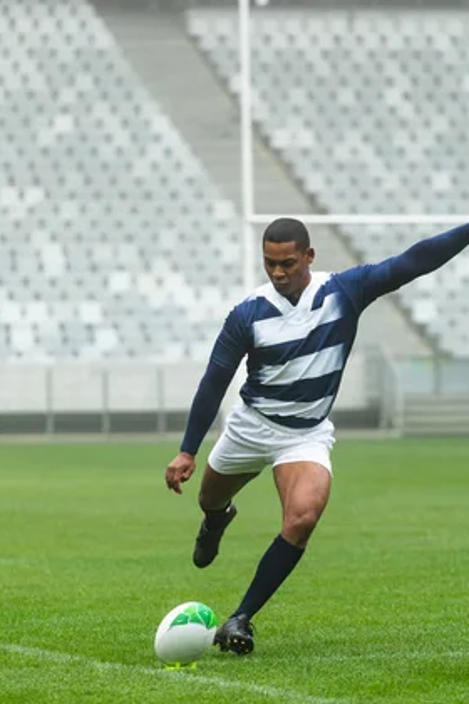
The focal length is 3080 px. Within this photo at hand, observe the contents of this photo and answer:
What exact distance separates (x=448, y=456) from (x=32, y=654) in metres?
25.8

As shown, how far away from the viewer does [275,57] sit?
154ft

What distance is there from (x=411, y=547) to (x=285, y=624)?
20.5 feet

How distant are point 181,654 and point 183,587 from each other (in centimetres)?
467

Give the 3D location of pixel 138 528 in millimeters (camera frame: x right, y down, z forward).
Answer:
(-640, 1174, 20473)

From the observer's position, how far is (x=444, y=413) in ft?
150

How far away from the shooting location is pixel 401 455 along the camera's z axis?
120ft

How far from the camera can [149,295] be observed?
47518 millimetres

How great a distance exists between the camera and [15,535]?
19.5 metres

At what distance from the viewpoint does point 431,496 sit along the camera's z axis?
2525cm

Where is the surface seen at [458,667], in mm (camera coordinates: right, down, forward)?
(694, 980, 9554)

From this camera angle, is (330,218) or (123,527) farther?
(330,218)

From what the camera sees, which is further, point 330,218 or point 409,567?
point 330,218

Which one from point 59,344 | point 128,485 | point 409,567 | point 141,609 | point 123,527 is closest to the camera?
point 141,609

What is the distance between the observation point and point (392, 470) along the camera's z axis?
31581 millimetres

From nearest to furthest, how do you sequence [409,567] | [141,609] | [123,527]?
[141,609], [409,567], [123,527]

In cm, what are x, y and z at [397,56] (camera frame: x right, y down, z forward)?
(248, -448, 4666)

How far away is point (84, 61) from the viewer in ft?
165

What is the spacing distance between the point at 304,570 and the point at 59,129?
1337 inches

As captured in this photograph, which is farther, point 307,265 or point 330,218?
point 330,218

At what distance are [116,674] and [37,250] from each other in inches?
1517

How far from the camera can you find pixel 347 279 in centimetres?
1073

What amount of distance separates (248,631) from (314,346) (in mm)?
1027
